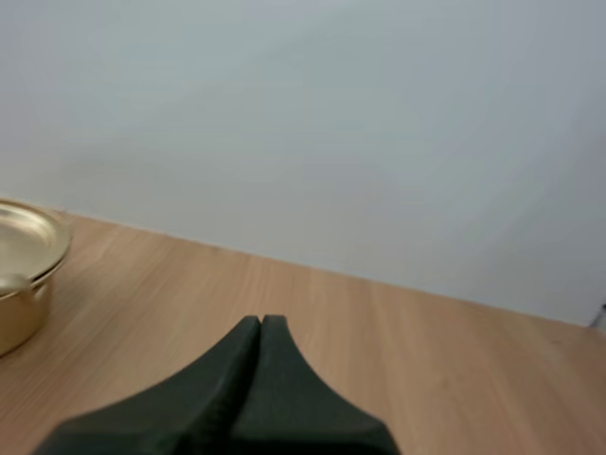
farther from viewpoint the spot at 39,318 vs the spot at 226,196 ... the spot at 226,196
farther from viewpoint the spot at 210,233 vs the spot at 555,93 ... the spot at 210,233
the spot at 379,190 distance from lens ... 45.2 centimeters
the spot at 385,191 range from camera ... 45.2 centimeters
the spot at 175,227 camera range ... 48.9 centimeters
